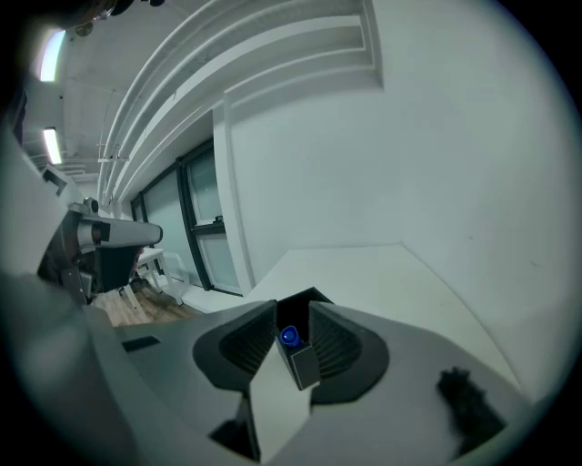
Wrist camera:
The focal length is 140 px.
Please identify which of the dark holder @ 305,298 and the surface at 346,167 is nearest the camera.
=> The dark holder @ 305,298
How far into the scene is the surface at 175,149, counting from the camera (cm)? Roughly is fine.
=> 102 cm
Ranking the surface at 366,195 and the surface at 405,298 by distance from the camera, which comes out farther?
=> The surface at 366,195
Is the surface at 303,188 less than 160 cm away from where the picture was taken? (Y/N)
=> Y
